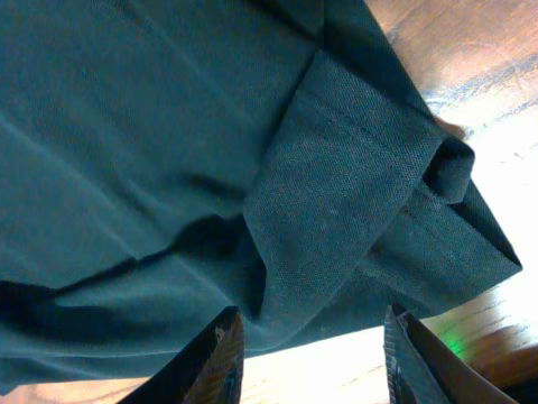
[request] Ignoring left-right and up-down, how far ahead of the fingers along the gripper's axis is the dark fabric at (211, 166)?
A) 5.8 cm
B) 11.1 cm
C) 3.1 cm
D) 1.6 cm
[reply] B) 11.1 cm
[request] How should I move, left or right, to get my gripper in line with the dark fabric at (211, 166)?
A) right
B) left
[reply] B) left
